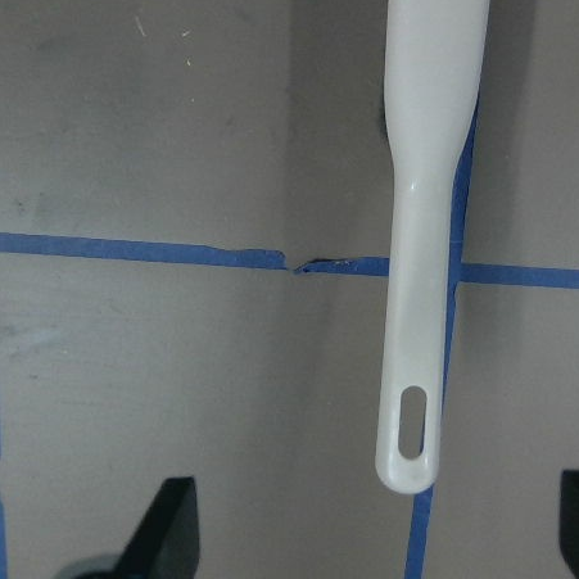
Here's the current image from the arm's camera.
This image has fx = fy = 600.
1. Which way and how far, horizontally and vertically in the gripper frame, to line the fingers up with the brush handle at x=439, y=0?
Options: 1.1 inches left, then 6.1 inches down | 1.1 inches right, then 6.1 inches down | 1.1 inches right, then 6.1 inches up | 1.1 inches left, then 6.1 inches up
1.1 inches right, then 6.1 inches up
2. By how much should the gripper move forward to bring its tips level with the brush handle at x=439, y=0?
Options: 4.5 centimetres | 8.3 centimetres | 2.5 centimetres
8.3 centimetres
